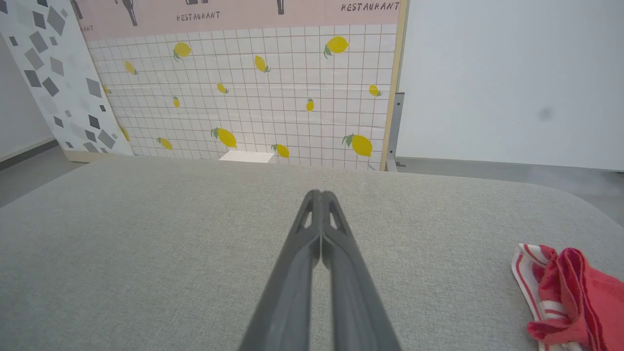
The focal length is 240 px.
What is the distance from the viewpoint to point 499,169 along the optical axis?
1.06 metres

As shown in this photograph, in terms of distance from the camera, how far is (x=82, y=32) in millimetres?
934

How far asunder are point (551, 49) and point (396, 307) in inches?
44.12

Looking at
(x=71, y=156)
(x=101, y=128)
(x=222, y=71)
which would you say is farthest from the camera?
(x=71, y=156)

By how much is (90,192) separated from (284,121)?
655mm

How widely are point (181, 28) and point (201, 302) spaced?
3.202 feet

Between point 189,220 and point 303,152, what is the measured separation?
27.50 inches

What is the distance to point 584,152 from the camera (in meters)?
0.96

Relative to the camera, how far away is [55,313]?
0.772 feet

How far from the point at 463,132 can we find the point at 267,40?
867mm

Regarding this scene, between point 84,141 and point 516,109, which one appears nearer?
point 516,109

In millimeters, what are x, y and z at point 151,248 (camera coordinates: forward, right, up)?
(300, -206, -93)

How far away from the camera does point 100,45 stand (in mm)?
948

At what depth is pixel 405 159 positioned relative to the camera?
1.13m

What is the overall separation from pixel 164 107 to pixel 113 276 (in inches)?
38.31

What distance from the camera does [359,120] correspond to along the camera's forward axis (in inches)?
35.10

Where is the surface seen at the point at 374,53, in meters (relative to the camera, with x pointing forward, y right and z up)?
(0.774, 0.197, 0.394)

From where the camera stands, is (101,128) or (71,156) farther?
(71,156)

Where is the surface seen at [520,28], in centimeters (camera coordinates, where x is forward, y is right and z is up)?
(80.6, 71.9, 51.1)

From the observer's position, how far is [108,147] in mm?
1244

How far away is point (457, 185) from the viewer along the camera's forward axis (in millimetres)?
410

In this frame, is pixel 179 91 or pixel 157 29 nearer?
pixel 157 29

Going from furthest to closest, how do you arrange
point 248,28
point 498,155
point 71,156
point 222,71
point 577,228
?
point 71,156, point 498,155, point 222,71, point 248,28, point 577,228
